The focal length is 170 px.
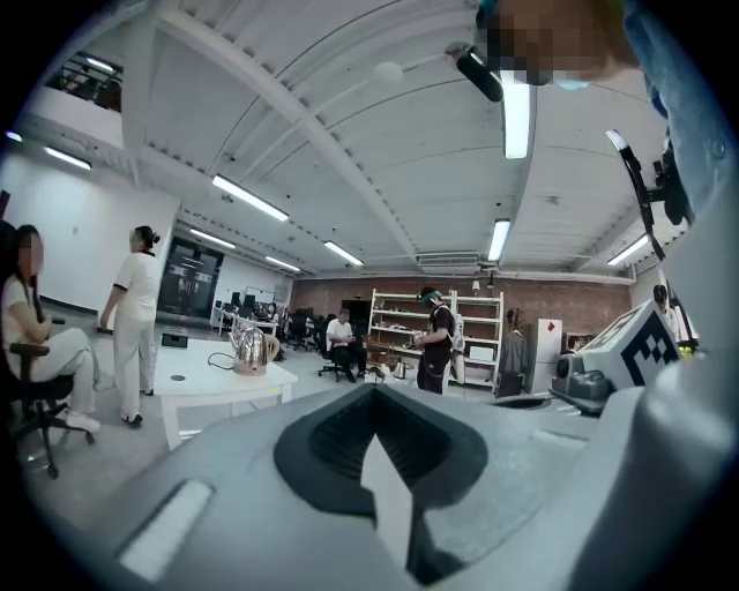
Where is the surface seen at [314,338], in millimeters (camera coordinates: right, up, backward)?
(-1641, -1193, -4873)

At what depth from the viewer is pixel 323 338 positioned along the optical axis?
4809 millimetres

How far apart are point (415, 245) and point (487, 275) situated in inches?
75.65

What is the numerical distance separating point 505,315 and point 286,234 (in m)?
5.395

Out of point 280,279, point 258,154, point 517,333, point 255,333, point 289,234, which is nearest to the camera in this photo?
point 255,333

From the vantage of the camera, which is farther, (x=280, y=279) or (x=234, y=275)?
(x=280, y=279)

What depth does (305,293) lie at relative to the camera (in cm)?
602.2

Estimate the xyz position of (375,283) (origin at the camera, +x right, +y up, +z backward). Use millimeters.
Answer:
(139, 428, -5120)

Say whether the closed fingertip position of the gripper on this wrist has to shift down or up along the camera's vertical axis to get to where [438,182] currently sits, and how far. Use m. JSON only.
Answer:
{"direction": "up", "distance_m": 1.482}

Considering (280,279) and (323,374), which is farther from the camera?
(280,279)

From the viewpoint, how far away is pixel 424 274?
442.6cm

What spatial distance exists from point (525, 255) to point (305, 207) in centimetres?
449.2

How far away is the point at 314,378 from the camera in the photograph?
2.822m

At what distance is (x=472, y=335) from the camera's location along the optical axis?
360.5cm

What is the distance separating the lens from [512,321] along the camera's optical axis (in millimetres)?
3057

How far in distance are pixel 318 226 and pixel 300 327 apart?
10.241ft

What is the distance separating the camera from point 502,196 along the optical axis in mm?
1762

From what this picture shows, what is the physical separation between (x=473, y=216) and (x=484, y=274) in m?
1.933

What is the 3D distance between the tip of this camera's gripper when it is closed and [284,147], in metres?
2.493

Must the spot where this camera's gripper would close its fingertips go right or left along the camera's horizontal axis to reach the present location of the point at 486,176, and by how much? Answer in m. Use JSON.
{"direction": "right", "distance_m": 1.316}

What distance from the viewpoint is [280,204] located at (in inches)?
105.64

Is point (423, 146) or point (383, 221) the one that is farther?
point (383, 221)

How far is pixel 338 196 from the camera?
95.33 inches

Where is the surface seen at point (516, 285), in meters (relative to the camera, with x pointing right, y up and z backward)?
(3.384, 0.285, -3.372)

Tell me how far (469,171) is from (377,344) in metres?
3.759

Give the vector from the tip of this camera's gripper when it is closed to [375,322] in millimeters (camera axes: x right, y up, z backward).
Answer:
(119, -615, -4546)

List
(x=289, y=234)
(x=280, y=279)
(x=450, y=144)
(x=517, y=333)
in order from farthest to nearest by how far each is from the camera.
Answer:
(x=280, y=279)
(x=289, y=234)
(x=517, y=333)
(x=450, y=144)
